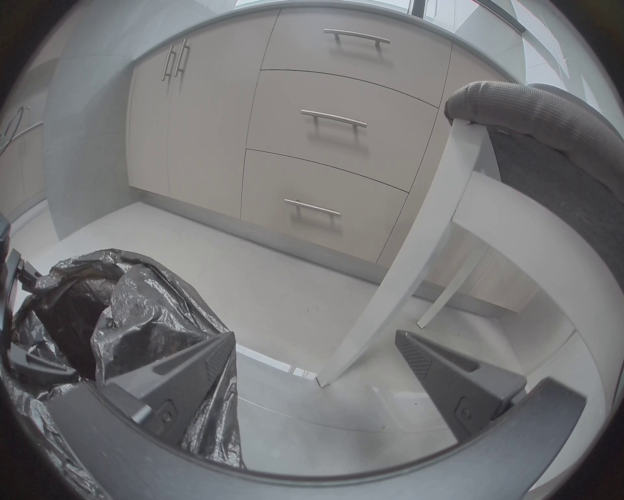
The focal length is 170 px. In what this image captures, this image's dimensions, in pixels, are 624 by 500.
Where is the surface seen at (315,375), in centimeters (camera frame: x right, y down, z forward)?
(0.7, 25.3, 29.3)

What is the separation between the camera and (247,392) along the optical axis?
234 millimetres

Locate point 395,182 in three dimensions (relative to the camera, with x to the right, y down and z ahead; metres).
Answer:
(0.203, -0.167, 0.371)

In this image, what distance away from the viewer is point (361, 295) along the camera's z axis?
0.53 metres

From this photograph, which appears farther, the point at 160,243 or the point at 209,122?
the point at 160,243

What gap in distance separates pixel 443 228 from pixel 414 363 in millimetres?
92

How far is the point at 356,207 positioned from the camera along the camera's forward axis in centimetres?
42.7

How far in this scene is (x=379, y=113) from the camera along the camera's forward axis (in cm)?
30.2

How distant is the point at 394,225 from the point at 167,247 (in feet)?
2.40

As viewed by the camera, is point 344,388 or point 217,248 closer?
point 344,388

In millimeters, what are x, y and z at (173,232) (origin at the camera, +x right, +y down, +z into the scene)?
(-556, -71, 550)

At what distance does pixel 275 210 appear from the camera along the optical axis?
483 millimetres

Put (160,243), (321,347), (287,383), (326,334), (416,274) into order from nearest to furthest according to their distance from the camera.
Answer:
(416,274) < (287,383) < (321,347) < (326,334) < (160,243)

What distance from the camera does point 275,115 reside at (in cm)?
34.9

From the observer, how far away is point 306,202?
0.45 meters

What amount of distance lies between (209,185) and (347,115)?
1.529ft

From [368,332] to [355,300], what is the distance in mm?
345

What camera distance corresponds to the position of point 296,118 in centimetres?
34.6

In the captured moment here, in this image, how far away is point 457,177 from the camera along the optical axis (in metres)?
0.09

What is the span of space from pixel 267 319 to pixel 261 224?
0.947 feet

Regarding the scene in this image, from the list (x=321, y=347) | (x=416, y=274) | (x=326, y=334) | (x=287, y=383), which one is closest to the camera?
(x=416, y=274)

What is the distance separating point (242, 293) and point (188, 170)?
471mm

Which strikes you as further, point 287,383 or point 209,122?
point 209,122
